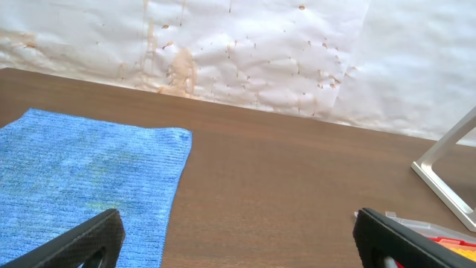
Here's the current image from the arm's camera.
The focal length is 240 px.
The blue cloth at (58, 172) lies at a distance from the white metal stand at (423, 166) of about 644 mm.
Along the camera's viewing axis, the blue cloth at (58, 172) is 323 mm out.
